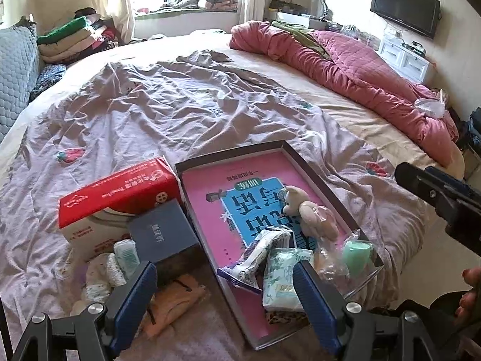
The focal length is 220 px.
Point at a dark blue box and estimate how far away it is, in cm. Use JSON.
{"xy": [164, 234], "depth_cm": 25.0}
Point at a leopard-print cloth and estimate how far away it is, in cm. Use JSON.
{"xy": [285, 317], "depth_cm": 21.3}
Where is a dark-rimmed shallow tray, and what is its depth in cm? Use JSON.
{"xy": [300, 161], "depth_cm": 39.0}
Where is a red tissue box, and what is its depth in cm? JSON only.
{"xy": [114, 191], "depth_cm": 26.1}
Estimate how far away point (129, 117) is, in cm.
49.8
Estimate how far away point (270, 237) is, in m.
0.266
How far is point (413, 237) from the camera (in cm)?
33.3
